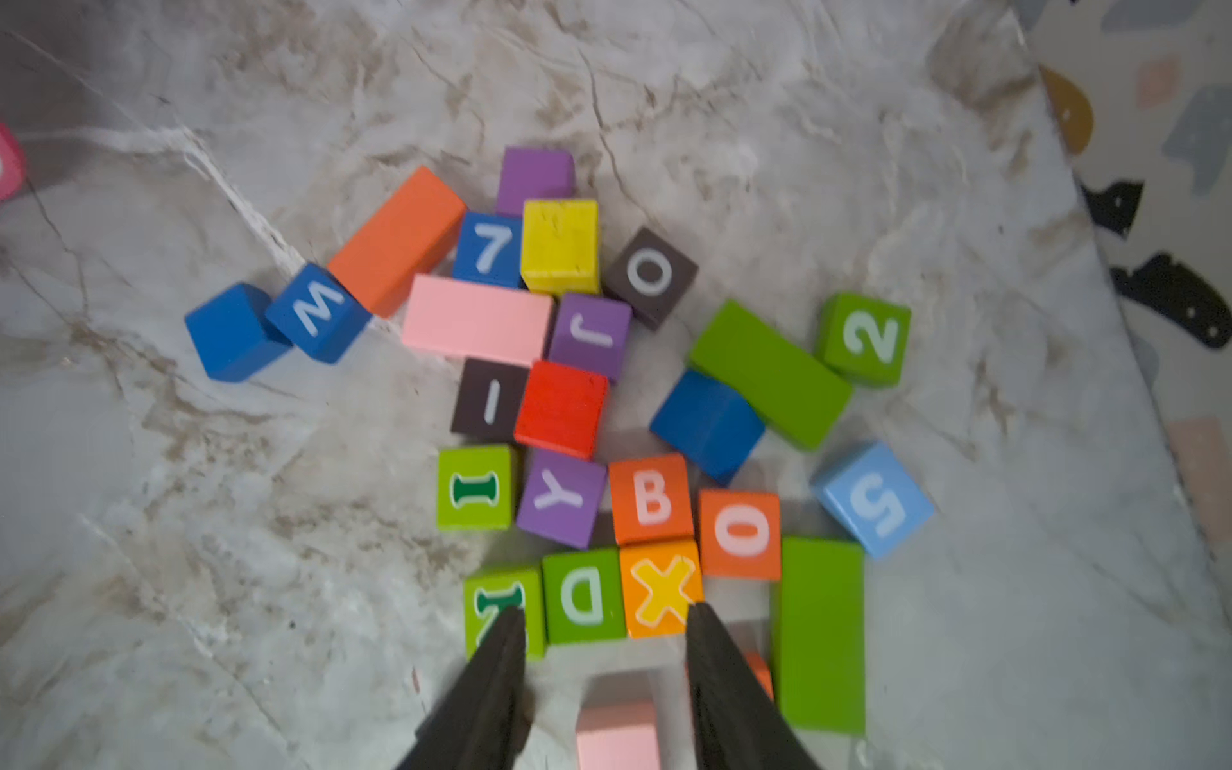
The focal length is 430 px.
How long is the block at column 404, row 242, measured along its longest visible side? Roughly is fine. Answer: Approximately 6 cm.
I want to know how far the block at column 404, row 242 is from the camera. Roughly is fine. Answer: That's 19 cm.
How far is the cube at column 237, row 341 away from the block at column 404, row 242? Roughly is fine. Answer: They're about 8 cm apart.
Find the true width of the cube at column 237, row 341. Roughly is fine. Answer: 3 cm, roughly.
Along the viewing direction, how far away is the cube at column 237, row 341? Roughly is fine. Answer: The cube at column 237, row 341 sits about 18 cm away.
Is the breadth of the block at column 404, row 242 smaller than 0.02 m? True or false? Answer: false
